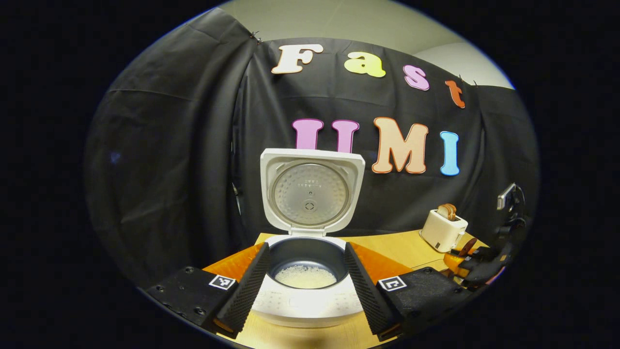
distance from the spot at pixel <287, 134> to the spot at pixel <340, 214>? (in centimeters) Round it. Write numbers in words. Forty-nine centimetres.
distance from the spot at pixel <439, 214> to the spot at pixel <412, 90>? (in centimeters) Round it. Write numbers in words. Seventy-two centimetres.
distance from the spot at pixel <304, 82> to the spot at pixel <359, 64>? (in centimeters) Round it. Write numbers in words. Thirty-two centimetres.
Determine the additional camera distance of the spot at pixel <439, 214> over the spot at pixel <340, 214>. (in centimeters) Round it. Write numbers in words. Eleven centimetres.
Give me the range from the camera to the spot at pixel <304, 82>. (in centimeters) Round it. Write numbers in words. Sixty-three centimetres.
